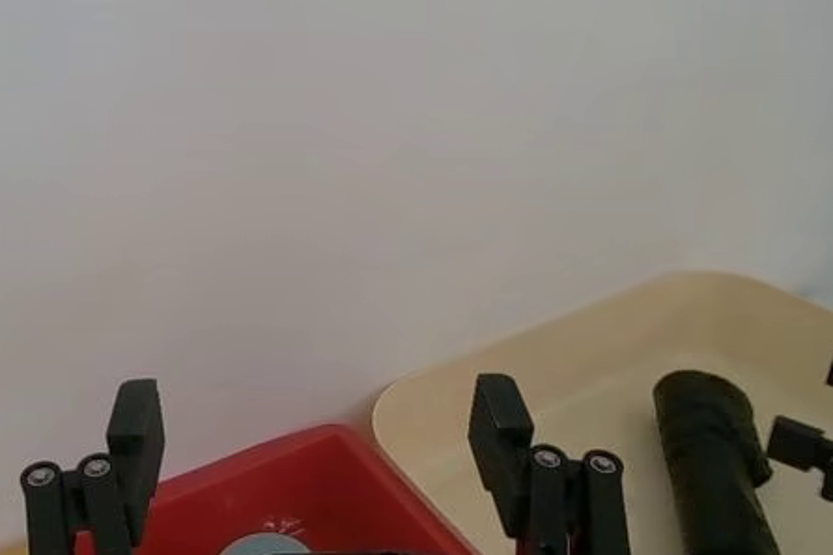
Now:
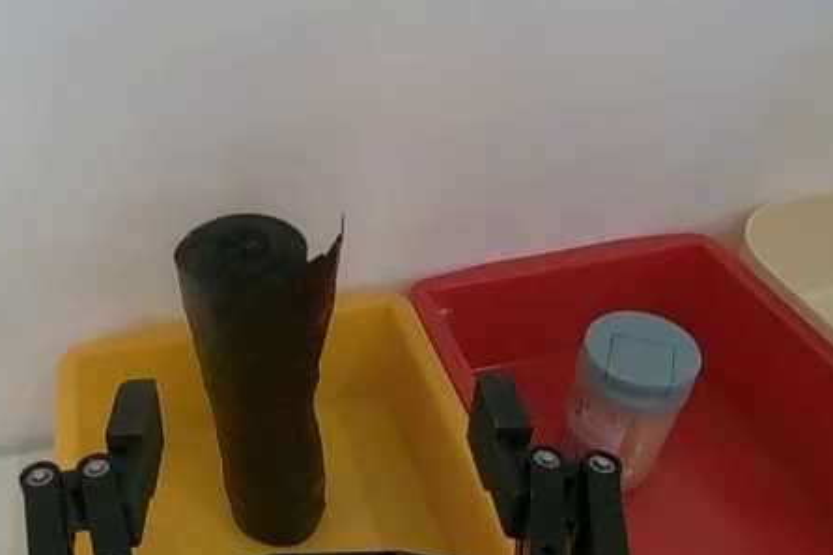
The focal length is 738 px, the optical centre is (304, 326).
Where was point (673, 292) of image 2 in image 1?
[326, 480]
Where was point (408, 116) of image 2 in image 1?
out of view
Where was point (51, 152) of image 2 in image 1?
out of view
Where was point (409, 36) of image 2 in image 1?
out of view
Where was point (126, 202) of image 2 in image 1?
out of view
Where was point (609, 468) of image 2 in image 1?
on the gripper
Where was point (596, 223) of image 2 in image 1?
[237, 430]
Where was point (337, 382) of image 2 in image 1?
out of view
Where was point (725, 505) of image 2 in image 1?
out of view
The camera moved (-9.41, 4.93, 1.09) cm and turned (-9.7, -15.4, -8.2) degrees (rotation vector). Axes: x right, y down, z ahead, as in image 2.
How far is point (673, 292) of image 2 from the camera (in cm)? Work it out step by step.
Same point in image 1: (326, 480)
Lens distortion: small
Corrected for the turn = (326, 480) rotated by (9.7, 15.4, 8.2) degrees = (514, 372)
Shift in x = 514 - 673 = -159 px
Pixels from centre = 514 - 304 = 210 px
Depth = (focal length * move right - pixels from centre * move ahead) / shift = (738 * (-9.41) - 210 * 1.09) / (-159) = (-6944.58 - 228.9) / (-159) = -7173.48 / (-159) = 45.1 cm
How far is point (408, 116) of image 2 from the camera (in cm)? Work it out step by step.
Same point in image 1: out of view, so can't triangulate
Depth: about 34.8 cm
